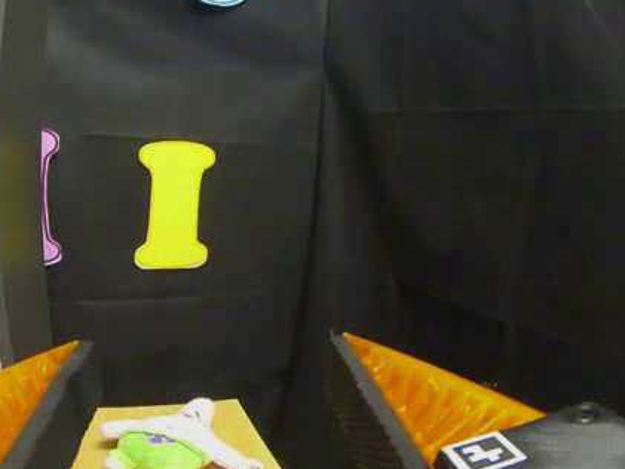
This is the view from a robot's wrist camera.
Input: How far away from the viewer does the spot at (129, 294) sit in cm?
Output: 47.2
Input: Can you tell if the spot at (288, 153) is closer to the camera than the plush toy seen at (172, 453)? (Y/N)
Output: N
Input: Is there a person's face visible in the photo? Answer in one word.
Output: No
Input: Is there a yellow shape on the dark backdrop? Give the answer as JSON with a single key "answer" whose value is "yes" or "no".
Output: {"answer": "yes"}
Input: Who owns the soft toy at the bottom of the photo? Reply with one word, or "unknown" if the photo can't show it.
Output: Unknown
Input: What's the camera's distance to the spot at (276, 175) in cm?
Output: 53.3
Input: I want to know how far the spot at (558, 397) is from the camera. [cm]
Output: 30.8
